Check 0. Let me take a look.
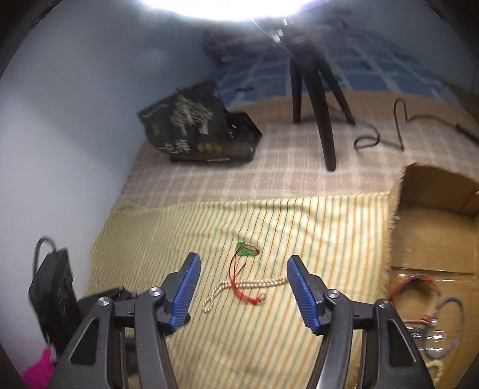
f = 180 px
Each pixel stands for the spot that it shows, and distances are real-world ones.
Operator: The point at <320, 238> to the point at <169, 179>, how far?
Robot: approximately 0.316 m
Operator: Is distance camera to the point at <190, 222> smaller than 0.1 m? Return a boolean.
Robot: false
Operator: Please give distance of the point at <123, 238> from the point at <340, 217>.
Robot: approximately 0.411 m
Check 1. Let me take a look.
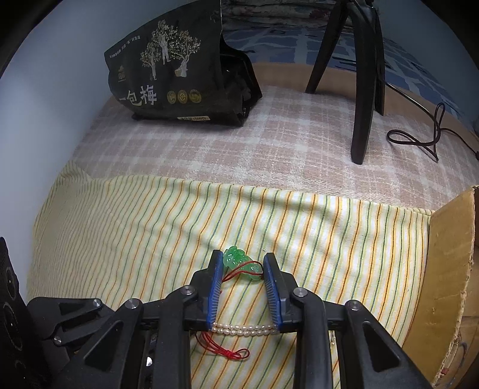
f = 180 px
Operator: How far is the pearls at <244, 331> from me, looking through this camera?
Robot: approximately 0.103 m
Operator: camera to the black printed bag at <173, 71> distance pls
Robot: approximately 0.145 m
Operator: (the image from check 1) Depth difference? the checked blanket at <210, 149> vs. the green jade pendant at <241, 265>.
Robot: approximately 0.057 m
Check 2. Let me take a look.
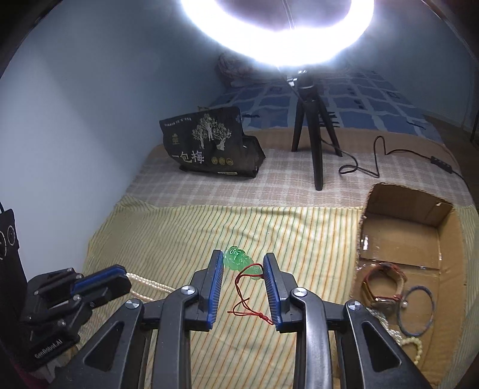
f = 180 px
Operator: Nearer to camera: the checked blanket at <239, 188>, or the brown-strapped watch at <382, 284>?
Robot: the brown-strapped watch
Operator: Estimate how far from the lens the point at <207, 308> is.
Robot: approximately 0.070 m
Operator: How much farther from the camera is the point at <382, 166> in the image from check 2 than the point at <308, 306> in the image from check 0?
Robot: 0.211 m
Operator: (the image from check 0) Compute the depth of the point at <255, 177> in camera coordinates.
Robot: approximately 0.273 m
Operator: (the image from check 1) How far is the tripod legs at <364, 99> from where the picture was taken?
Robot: approximately 0.110 m
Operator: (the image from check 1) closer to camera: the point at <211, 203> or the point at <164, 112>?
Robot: the point at <211, 203>
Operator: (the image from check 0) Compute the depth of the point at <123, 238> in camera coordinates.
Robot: approximately 0.346 m
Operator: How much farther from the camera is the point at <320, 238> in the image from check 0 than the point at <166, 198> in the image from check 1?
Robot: 0.027 m
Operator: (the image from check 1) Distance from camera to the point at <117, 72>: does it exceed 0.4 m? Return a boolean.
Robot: false
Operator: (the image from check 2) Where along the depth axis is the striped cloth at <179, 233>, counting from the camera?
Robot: approximately 0.328 m
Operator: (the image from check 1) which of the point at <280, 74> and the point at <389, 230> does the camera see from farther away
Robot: the point at <280, 74>
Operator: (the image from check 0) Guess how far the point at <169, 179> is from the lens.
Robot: approximately 0.370 m
